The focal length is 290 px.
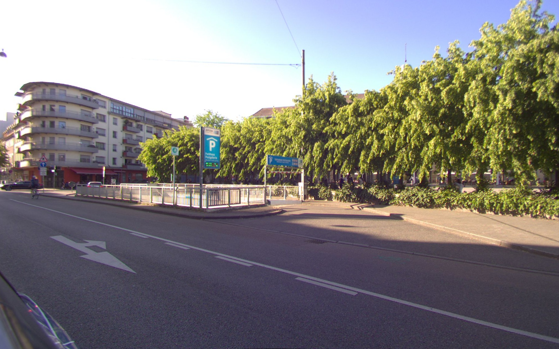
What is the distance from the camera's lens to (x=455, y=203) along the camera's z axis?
13142mm

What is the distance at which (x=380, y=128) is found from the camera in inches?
622

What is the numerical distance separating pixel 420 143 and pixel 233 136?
1828 centimetres

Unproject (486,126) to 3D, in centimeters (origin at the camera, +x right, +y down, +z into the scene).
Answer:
(800, -175, 1102)

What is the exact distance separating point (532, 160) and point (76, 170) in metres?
62.6

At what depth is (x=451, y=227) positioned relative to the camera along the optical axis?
892 centimetres

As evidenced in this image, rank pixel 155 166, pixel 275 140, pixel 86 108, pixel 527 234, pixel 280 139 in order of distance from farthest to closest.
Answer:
pixel 86 108
pixel 155 166
pixel 275 140
pixel 280 139
pixel 527 234

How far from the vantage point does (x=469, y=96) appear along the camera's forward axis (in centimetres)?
1133

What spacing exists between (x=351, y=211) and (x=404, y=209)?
98.4 inches

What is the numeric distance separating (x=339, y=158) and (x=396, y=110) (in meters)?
4.05

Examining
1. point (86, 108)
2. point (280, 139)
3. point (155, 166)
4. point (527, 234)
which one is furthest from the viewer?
point (86, 108)

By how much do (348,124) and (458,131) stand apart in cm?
621

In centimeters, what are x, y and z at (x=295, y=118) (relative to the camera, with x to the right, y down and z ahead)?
(158, -426, 2299)

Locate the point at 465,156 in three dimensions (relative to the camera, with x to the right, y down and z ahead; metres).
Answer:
(8.36, -0.75, 12.78)

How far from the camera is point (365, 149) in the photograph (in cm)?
1623

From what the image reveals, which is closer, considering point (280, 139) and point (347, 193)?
point (347, 193)

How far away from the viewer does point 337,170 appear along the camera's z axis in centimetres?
2276

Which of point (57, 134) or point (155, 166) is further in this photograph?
point (57, 134)

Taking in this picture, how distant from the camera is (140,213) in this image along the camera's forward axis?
14689 mm

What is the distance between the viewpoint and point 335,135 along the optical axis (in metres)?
19.4

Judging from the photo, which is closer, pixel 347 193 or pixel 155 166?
pixel 347 193

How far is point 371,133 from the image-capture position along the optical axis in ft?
53.9

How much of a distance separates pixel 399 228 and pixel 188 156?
2721 cm
